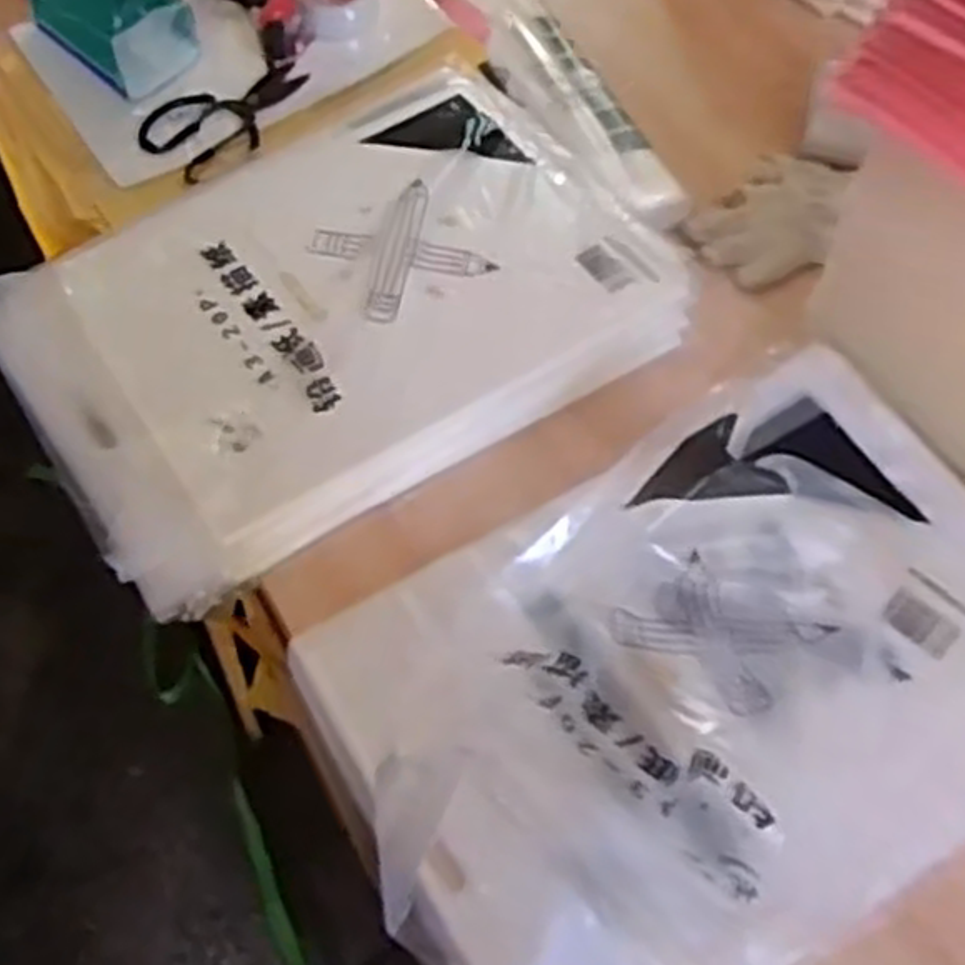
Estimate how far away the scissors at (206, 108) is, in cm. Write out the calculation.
Edges: (146, 154), (307, 73)
Physical span across the view: about 16.8 cm
Apparent span = sqrt((307 - 146)^2 + (154 - 73)^2) = 180 px
Focal length: about 1180 px
Depth = focal length * physical span / apparent span = 1180 * 16.8 / 180 = 110.1 cm
